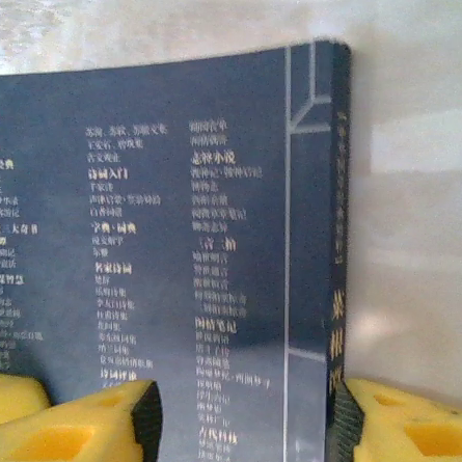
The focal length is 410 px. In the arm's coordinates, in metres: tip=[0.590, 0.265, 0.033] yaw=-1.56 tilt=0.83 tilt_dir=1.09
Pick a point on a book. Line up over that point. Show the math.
Book: at (136, 222)
Spot straight below the gripper: (260, 393)
Gap right in the image: about -0.033 m
Gap up in the image: about 0.039 m
Image right, in the arm's axes = (cos(yaw), sin(yaw)) = (cos(-1.56), sin(-1.56)) = (0.011, -1.000)
Image up, in the arm's axes = (-sin(yaw), cos(yaw)) = (1.000, 0.011)
Move = gap right * image right + gap up * image up = -0.033 * (0.011, -1.000) + 0.039 * (1.000, 0.011) = (0.039, 0.033) m
New position = tip + move = (0.590, 0.265) + (0.039, 0.033) = (0.629, 0.298) m
Distance to move = sqrt(0.039^2 + 0.033^2) = 0.051 m
Lined up before the move (within 0.02 m)? 0.051 >= 0.02, so no
